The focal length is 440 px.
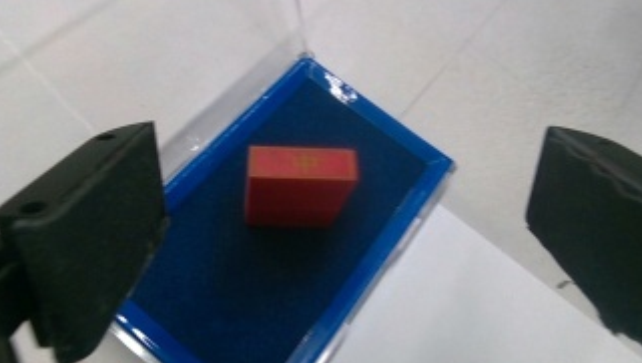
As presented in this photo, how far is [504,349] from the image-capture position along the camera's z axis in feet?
0.565

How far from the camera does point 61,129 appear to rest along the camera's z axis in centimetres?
17.9

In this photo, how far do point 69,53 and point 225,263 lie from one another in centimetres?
12.4

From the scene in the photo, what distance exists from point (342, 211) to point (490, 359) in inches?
3.24

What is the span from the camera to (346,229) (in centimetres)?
16.8

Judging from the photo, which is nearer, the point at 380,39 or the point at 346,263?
the point at 346,263

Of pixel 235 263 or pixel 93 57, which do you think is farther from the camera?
pixel 93 57

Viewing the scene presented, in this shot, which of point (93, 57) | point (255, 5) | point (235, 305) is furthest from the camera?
point (255, 5)

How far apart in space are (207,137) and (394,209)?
8.6 cm

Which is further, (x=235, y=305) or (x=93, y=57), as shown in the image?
(x=93, y=57)

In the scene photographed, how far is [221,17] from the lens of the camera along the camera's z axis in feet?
0.720

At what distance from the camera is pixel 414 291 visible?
175mm

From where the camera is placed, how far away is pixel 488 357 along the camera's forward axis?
17.0 cm

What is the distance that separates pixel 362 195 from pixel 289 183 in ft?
0.178

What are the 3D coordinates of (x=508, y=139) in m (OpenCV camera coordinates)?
(0.095, -0.021, 0.222)

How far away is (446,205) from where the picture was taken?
198 millimetres

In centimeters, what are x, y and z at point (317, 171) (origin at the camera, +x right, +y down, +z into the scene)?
(-0.1, -0.3, 12.8)

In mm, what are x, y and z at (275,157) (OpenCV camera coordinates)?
(-13, -7, 128)

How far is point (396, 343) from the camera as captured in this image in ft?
0.541

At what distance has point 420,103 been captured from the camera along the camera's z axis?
220 mm

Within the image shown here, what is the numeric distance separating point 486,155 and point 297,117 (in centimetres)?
9.6

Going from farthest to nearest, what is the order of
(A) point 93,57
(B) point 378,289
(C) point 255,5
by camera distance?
(C) point 255,5, (A) point 93,57, (B) point 378,289

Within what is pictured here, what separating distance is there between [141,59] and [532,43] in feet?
0.709
